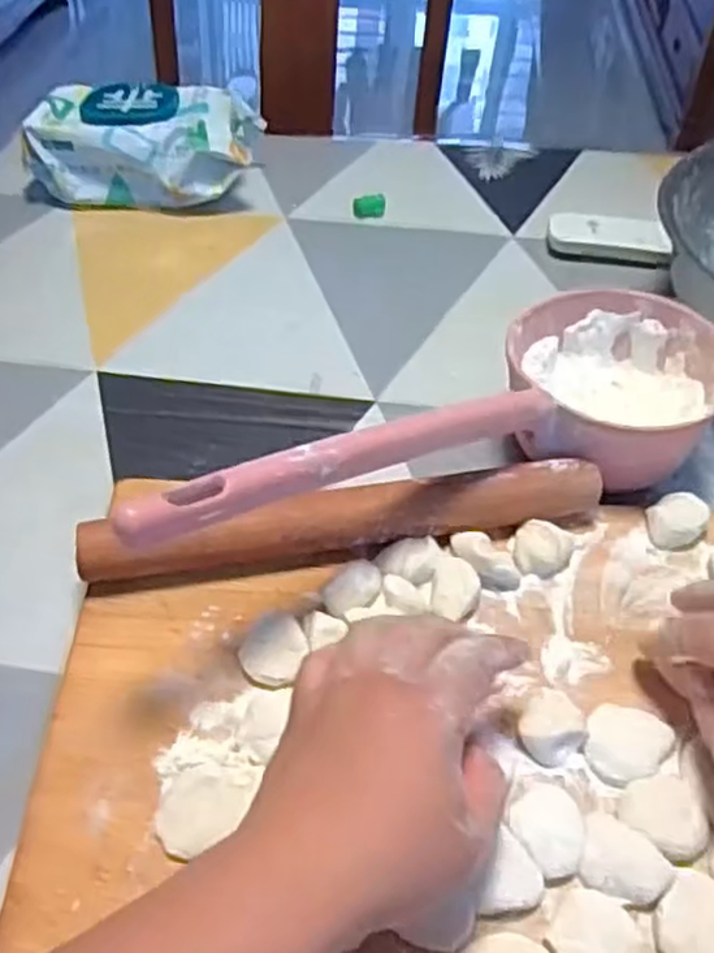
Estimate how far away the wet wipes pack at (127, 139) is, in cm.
76.1
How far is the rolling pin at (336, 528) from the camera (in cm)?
45.5
